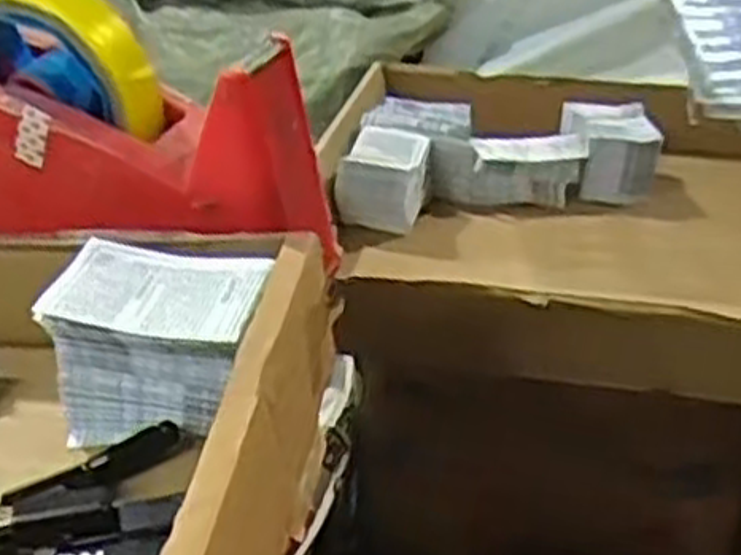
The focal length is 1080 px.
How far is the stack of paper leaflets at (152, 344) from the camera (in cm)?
39.4
